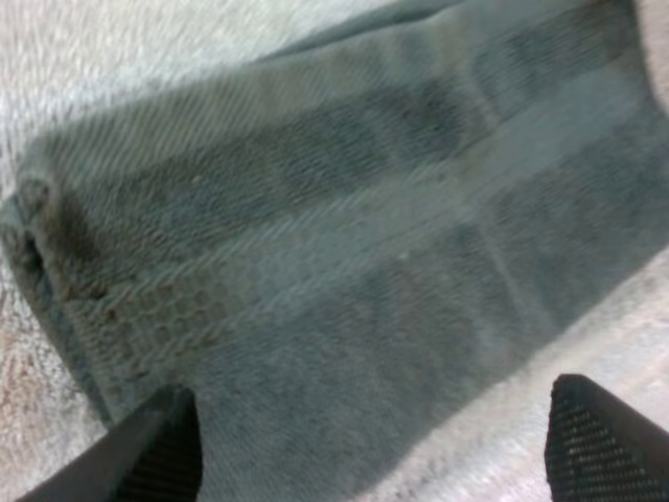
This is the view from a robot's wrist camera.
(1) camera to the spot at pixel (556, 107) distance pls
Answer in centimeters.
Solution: 28.6 centimeters
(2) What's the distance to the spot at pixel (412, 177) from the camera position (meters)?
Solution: 0.242 meters
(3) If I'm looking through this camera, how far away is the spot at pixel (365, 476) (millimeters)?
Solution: 232 millimeters
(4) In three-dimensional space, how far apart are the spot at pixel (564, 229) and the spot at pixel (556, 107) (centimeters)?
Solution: 5.5 centimeters
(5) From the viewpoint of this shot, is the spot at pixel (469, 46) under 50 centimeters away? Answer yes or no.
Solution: yes
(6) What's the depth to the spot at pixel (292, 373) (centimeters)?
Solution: 21.5 centimeters
